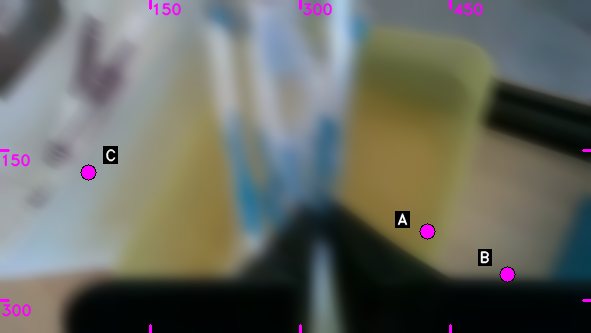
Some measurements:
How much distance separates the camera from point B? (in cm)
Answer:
15.4 centimetres
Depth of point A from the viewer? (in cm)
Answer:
17.0 centimetres
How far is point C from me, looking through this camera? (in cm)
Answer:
15.5 centimetres
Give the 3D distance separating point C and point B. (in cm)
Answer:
22.4 centimetres
